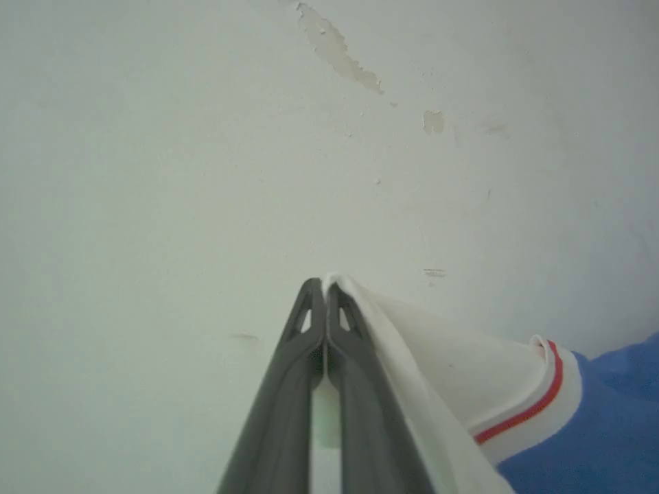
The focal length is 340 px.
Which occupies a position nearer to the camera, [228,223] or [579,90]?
[228,223]

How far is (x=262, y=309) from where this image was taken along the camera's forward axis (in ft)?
0.73

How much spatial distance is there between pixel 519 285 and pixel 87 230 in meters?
0.30

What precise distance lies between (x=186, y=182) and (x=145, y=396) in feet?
0.44

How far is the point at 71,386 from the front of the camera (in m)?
0.20

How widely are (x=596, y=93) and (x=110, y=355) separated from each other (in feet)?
1.31

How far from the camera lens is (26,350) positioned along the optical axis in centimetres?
19.7

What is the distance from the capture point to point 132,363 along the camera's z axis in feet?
0.68

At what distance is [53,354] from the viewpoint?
20.0 centimetres

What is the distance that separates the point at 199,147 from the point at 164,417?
0.556ft

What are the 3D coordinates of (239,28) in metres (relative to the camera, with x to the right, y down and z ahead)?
(-0.058, -0.141, 0.214)

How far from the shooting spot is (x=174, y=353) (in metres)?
0.21

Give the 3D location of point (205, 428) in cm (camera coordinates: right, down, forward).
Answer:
(-7.9, 11.6, 21.9)

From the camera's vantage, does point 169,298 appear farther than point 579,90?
No

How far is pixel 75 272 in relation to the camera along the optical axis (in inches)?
7.87

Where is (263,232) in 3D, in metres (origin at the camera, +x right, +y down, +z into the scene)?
(-0.042, -0.009, 0.220)

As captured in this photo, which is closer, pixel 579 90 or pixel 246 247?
pixel 246 247

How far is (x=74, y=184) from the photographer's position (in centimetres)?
19.8

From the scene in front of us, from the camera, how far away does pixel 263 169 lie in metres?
0.22

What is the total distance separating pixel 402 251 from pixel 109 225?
0.622ft

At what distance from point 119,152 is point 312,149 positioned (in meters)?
0.12
